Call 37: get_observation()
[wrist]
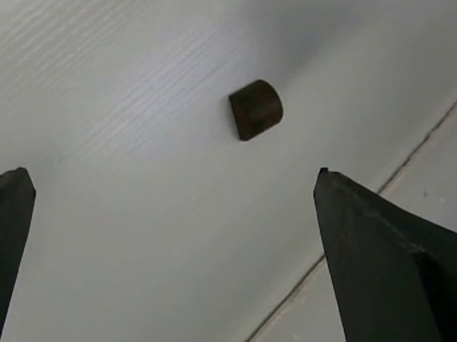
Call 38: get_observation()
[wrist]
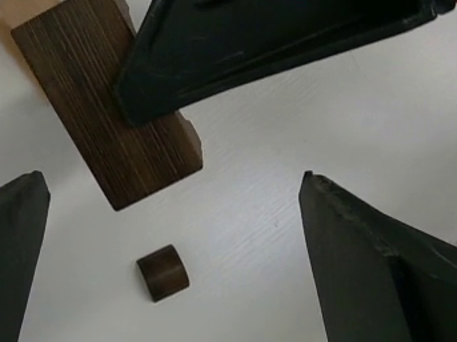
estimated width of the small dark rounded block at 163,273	30 mm
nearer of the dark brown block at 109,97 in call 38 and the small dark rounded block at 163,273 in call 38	The dark brown block
